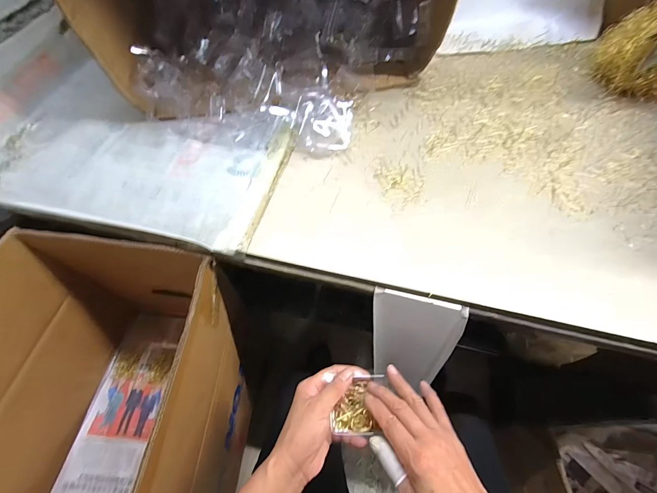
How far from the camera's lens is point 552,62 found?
0.65m

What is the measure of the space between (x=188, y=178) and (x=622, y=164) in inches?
27.25

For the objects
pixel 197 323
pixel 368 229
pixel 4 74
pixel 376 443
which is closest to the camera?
pixel 376 443

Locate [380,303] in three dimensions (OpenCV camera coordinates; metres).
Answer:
(0.069, 0.075, 0.392)

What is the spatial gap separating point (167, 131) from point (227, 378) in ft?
1.46

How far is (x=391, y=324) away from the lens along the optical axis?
39.6 cm

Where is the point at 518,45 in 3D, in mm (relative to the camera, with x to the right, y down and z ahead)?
(431, -455, 679)

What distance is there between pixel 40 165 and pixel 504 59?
913 millimetres

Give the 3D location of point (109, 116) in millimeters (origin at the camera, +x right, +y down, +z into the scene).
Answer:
(-396, -235, 542)

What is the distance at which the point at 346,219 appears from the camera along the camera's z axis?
1.461ft

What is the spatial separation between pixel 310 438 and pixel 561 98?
28.40 inches

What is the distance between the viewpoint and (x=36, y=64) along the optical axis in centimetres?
54.5

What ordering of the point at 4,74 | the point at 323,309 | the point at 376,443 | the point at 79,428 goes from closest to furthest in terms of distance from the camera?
the point at 376,443
the point at 4,74
the point at 79,428
the point at 323,309

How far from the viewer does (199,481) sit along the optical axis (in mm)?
429

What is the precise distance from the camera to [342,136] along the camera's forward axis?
19.96 inches

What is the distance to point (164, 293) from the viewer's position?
66.0cm

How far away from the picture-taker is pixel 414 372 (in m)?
0.39

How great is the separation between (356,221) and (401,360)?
7.94 inches

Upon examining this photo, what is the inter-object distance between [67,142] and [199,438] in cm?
53.5

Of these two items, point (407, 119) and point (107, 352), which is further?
point (107, 352)

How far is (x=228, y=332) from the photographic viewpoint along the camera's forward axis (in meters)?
0.52

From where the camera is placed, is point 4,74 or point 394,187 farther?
point 4,74

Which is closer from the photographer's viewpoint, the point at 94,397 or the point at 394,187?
the point at 394,187
